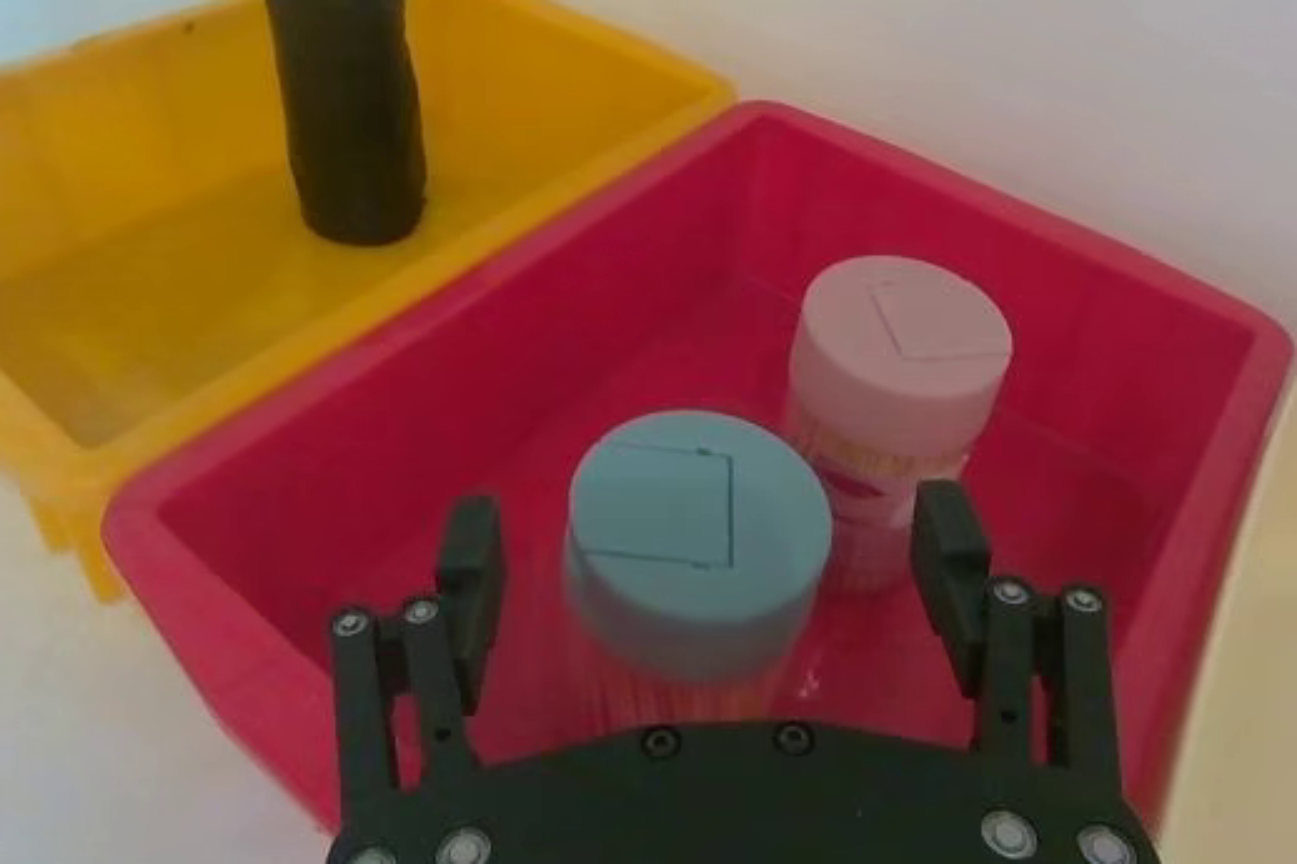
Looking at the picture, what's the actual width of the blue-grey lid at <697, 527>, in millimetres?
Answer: Probably around 47 mm.
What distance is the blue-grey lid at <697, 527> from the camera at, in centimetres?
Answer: Roughly 18.2 cm.
